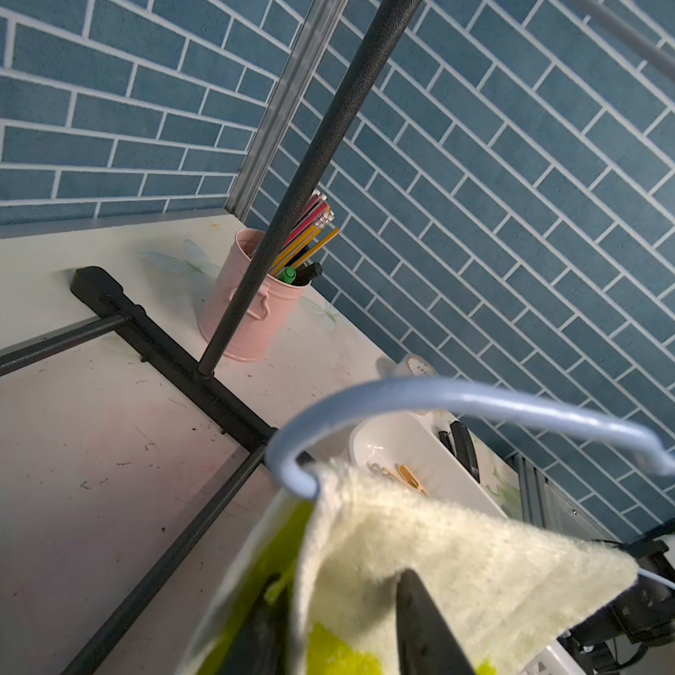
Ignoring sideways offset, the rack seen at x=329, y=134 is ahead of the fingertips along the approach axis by 9.5 inches.
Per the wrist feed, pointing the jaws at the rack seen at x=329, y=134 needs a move up.
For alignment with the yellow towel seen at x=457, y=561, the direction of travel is right.
